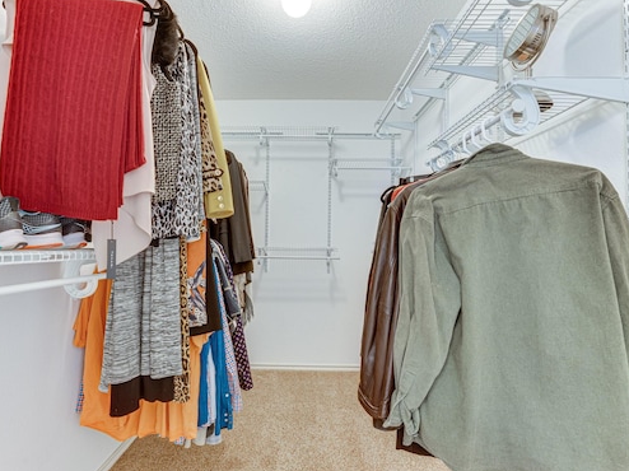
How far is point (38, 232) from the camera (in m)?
0.778
